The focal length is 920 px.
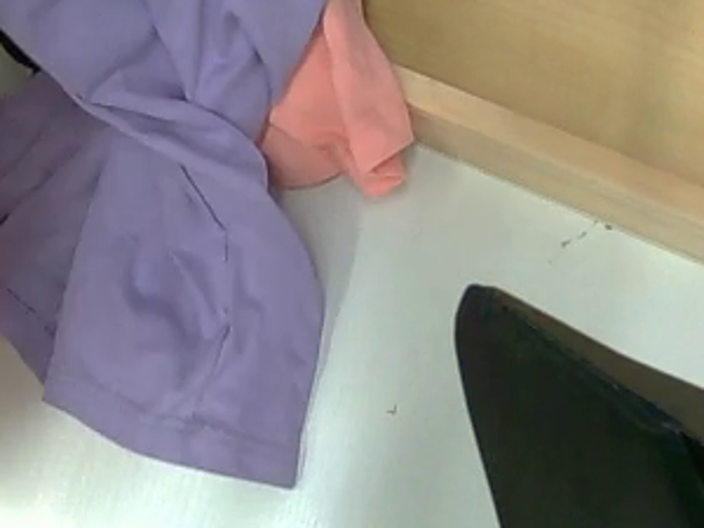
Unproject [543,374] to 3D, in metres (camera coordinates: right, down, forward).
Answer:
(0.023, 0.013, 0.119)

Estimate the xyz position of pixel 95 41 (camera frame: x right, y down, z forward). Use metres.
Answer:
(-0.113, -0.098, 0.389)

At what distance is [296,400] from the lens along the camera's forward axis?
0.47m

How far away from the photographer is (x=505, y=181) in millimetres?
499

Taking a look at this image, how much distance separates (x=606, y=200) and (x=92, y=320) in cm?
26.3

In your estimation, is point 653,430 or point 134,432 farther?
point 134,432

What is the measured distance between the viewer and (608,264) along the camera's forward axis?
0.49 m

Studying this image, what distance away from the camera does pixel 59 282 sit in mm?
480

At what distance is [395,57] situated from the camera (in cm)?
51.2

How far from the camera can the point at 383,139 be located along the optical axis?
44.1 cm

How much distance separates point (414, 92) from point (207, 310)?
0.496 feet

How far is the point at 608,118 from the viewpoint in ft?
1.64

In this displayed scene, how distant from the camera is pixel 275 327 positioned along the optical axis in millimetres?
468

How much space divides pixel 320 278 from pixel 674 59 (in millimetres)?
219

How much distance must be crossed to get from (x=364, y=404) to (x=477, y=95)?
176 mm

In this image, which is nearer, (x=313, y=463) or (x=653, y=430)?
(x=653, y=430)

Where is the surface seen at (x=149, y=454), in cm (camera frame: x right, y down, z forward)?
(-10.5, 9.7, 47.1)

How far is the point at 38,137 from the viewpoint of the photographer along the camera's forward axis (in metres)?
0.49

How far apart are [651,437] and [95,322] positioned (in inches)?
16.20

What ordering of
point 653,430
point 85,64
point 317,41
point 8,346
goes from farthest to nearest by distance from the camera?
point 8,346, point 317,41, point 85,64, point 653,430

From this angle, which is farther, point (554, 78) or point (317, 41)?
point (554, 78)

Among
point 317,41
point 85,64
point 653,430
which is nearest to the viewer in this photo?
point 653,430

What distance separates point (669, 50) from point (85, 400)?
0.36 meters
